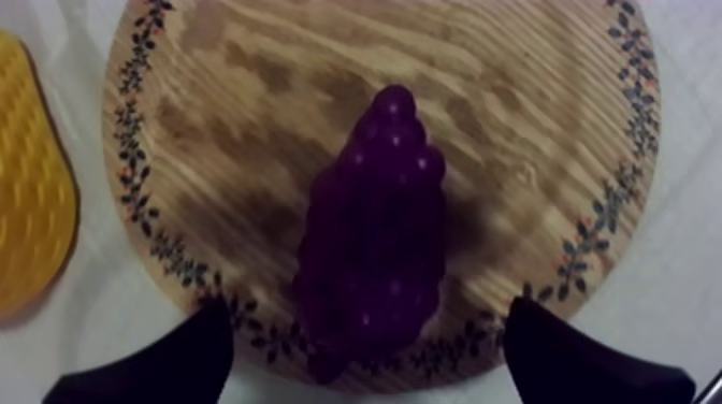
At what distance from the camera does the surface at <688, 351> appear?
19.0 cm

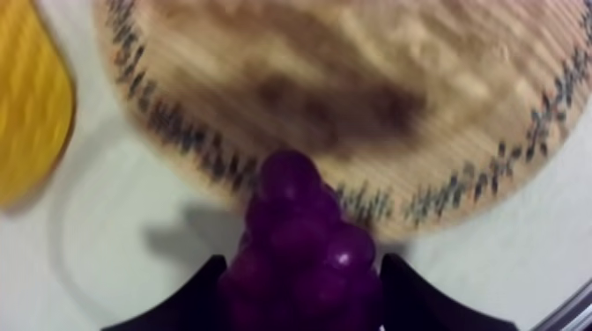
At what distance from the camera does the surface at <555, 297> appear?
19.7 cm

